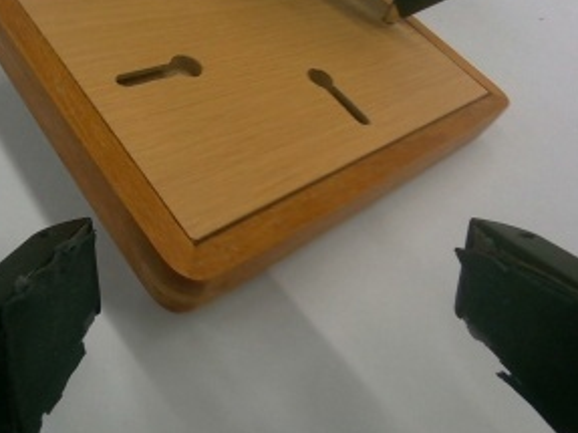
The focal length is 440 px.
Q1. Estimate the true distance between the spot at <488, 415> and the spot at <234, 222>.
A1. The direct distance between the spot at <488, 415> and the spot at <234, 222> works out to 9.8 centimetres.

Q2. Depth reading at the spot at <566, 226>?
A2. Along the camera's viewing axis, the spot at <566, 226> is 19.7 centimetres out.

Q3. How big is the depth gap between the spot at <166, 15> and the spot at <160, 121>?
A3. In this image, the spot at <166, 15> is behind the spot at <160, 121> by roughly 2.6 centimetres.

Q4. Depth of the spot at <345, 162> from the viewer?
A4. The camera sees the spot at <345, 162> at a depth of 14.3 centimetres.

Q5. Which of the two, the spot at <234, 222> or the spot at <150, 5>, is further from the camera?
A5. Of the two, the spot at <234, 222> and the spot at <150, 5>, the farther is the spot at <150, 5>.

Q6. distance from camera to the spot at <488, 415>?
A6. The spot at <488, 415> has a depth from the camera of 14.0 centimetres.

